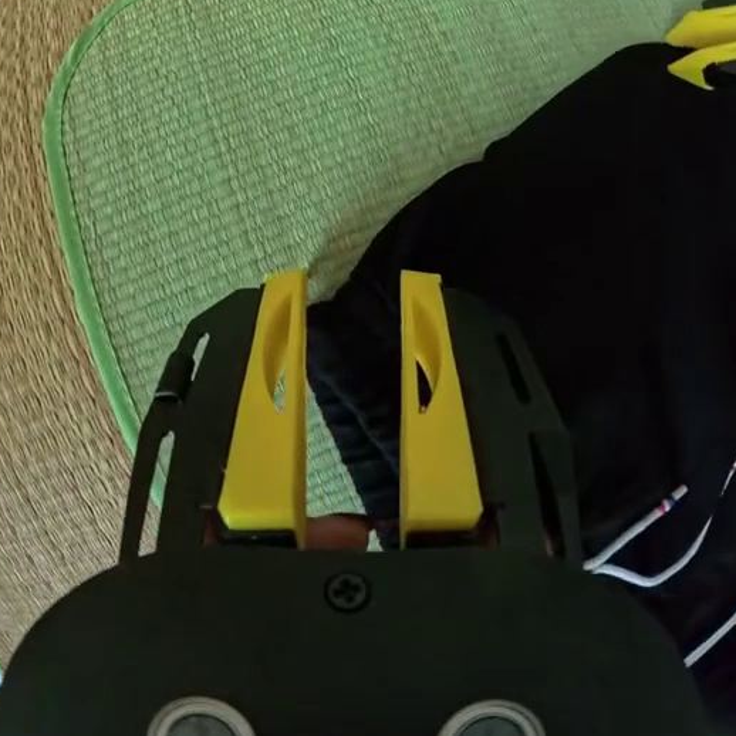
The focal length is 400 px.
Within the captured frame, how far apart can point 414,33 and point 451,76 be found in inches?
1.18

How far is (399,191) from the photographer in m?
0.166

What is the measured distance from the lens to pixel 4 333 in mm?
152

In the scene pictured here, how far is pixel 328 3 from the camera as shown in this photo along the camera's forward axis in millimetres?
143

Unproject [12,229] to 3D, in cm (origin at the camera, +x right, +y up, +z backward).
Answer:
(-18.0, 6.1, -14.3)

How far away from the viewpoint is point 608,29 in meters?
0.161

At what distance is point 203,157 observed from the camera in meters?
0.152

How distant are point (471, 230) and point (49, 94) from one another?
0.231m

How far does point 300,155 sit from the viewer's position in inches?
6.21

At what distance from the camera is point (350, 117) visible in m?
0.157

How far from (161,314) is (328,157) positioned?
104 mm

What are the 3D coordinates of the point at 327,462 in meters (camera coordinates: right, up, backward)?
(-0.019, -0.045, -0.187)

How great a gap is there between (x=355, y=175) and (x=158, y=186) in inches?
3.58

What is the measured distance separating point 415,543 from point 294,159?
0.157 m

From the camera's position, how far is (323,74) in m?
0.151

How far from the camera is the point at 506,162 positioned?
0.552 ft

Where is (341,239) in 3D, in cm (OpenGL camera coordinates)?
(-1.1, 5.6, -16.7)

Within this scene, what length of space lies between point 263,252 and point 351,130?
69mm
